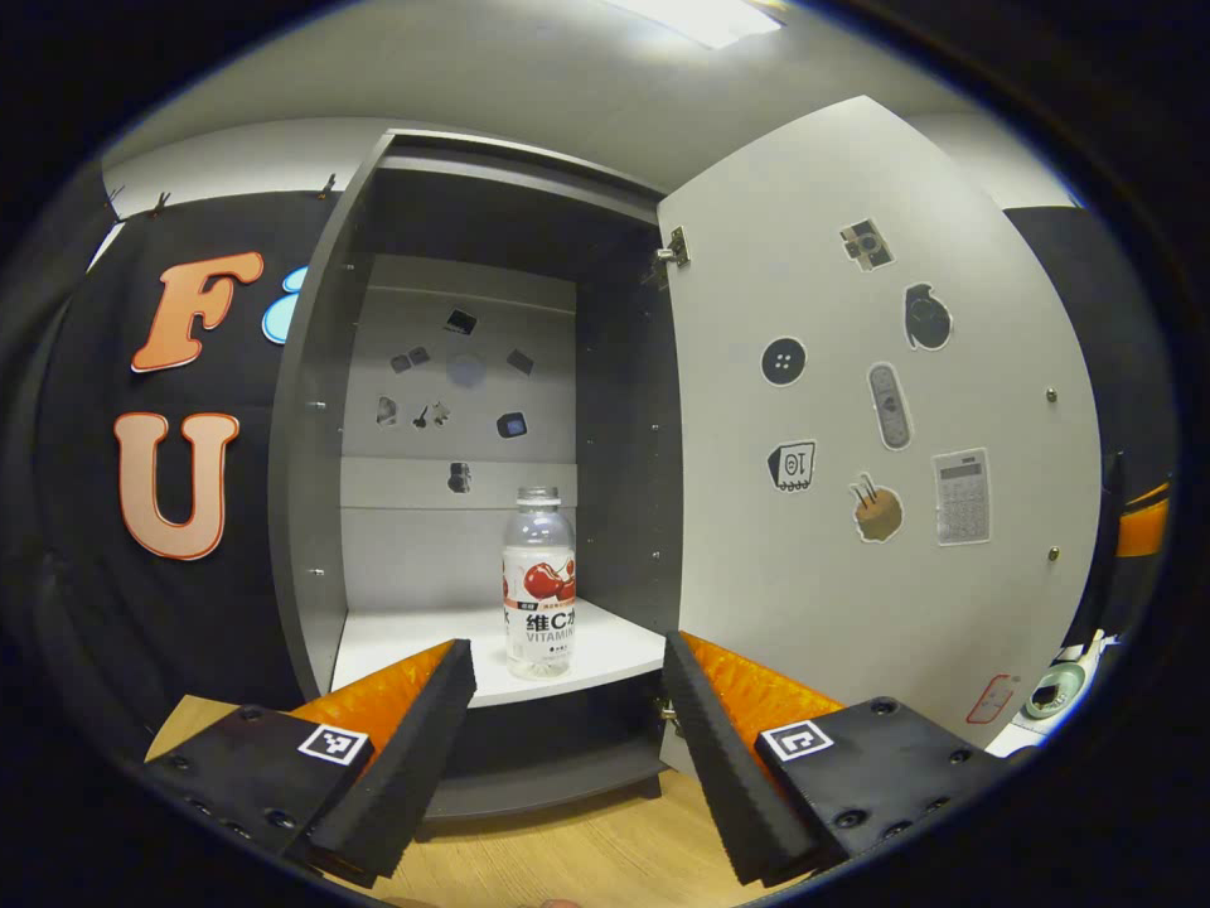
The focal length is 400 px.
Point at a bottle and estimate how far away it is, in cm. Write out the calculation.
Location: (536, 556)
Edge pixels: (503, 582), (575, 582)
Size in pixels = 575 - 503 = 72 px
True size: about 6.6 cm
Distance = focal length * true size / size in pixels = 400 * 6.6 / 72 = 36.7 cm
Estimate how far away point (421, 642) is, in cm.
39.1
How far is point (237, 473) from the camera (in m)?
0.523
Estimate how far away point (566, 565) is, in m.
0.355
